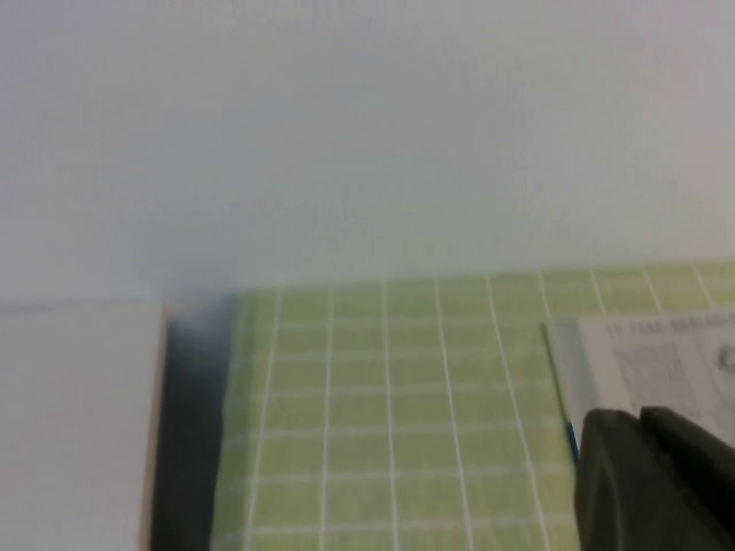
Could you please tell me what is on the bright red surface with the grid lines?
The gridded surface is green, not red.
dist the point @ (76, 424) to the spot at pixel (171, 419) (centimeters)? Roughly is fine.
Somewhere around 24 centimetres.
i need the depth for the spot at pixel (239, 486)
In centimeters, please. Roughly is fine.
Estimated at 49 centimetres.
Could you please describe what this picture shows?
A blurry view shows a green surface with a pale grid, a plain pale wall behind it, a whitish object on the left, and a pale flat item with printing on the right near a dark gripper.
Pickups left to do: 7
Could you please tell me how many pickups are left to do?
There are 7 pickups left to do.
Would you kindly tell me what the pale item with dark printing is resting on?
It is resting on the green surface with the grid lines.
